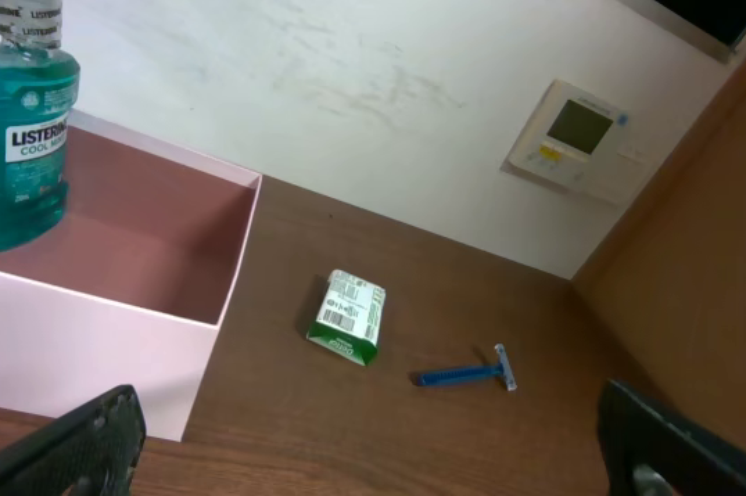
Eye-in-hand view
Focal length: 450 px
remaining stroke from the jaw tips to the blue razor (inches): 9.7
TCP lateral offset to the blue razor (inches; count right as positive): 3.5
